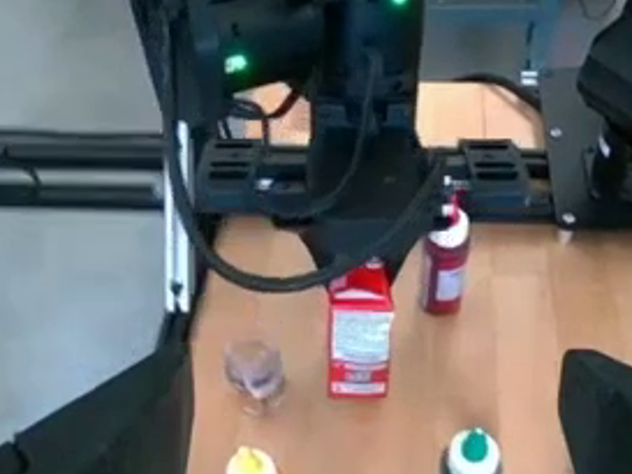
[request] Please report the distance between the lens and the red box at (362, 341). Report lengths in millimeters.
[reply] Around 469 millimeters.
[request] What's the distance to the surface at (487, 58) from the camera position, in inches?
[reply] Around 84.8 inches.
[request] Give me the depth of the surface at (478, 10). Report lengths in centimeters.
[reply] Around 201.4 centimeters.
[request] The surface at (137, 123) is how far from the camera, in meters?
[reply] Around 2.076 meters.
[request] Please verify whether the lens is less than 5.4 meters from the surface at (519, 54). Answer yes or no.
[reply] Yes.
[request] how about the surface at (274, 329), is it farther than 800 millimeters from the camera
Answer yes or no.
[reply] No.
